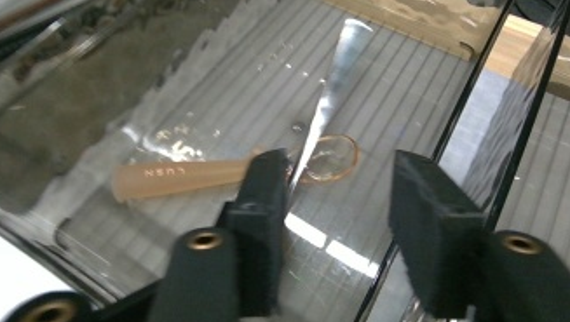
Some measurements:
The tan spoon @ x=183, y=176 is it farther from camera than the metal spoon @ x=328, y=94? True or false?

False.

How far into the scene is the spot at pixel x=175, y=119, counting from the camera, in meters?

0.238

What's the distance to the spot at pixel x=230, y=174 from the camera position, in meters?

0.205

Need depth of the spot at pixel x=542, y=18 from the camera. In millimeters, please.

262

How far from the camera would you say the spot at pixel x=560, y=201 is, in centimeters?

20.5

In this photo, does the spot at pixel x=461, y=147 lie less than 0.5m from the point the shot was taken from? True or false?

True.

